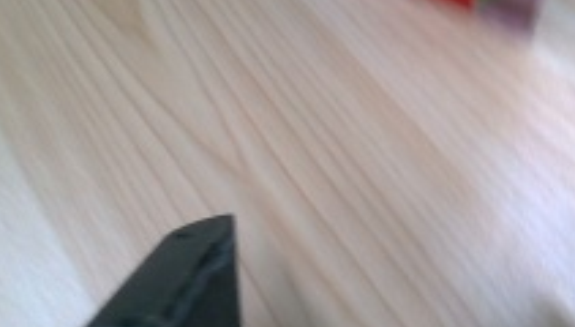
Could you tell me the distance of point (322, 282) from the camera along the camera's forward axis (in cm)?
11.4

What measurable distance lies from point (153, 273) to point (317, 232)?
1.94 inches

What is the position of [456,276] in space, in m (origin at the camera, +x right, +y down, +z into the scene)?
(0.033, 0.022, 0.111)

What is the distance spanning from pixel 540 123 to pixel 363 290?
0.183ft

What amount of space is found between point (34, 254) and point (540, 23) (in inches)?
5.00

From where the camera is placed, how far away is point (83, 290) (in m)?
0.120

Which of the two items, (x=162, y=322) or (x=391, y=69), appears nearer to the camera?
(x=162, y=322)

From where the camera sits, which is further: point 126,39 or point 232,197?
point 126,39

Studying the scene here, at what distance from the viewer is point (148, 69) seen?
0.150 meters

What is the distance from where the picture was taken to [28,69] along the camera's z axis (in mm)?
154

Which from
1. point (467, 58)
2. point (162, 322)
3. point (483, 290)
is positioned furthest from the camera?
point (467, 58)

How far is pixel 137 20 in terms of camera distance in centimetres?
16.0

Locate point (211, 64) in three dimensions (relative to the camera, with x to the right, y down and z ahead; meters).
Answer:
(-0.018, -0.024, 0.149)

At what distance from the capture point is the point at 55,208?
0.432ft

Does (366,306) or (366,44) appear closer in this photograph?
(366,306)

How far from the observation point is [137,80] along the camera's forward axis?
14.9 cm

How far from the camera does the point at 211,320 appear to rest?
0.078m

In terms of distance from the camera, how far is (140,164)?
0.135 meters

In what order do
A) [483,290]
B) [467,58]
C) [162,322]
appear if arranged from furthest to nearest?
[467,58]
[483,290]
[162,322]

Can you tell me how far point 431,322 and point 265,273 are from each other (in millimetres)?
34

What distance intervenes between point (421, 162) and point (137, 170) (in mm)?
61

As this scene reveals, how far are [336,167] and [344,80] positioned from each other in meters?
0.024

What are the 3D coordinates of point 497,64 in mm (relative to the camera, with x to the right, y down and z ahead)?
(50, -24, 138)
